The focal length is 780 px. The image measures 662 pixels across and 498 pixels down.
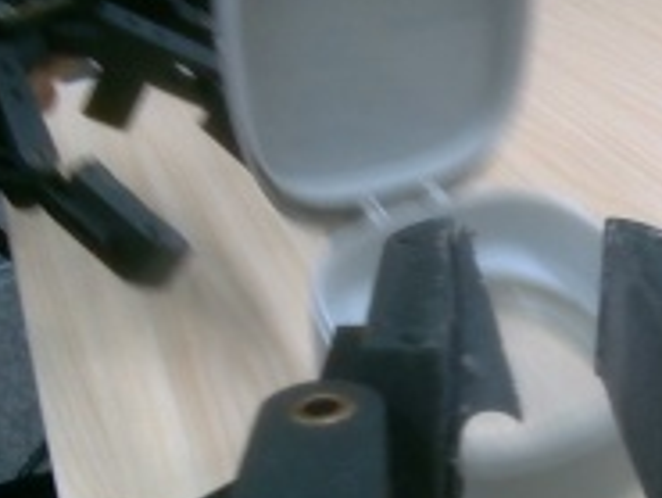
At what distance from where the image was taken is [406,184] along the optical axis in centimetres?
19.7

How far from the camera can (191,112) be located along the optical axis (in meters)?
0.446

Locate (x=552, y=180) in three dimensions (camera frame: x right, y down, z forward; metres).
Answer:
(0.111, -0.034, 0.377)

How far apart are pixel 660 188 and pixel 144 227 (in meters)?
0.256

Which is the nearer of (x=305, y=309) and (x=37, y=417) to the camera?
(x=305, y=309)

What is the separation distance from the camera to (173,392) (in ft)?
0.947

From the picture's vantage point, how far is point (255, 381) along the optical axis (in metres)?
0.289

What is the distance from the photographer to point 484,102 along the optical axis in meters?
0.204

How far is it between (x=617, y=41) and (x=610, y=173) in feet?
0.549

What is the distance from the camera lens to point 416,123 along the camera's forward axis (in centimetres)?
19.9

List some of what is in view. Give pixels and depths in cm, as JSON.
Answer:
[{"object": "lid", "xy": [373, 26], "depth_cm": 18.7}]

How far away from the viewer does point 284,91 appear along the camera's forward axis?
18.4 centimetres

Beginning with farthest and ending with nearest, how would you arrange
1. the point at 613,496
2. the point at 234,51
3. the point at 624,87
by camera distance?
the point at 624,87 > the point at 234,51 > the point at 613,496

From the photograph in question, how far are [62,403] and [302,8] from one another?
17.6cm

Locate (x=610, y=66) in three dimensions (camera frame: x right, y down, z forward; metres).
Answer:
(0.178, -0.117, 0.474)

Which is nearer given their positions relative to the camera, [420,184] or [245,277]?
[420,184]

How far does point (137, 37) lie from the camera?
274 mm

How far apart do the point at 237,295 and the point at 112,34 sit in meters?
0.112
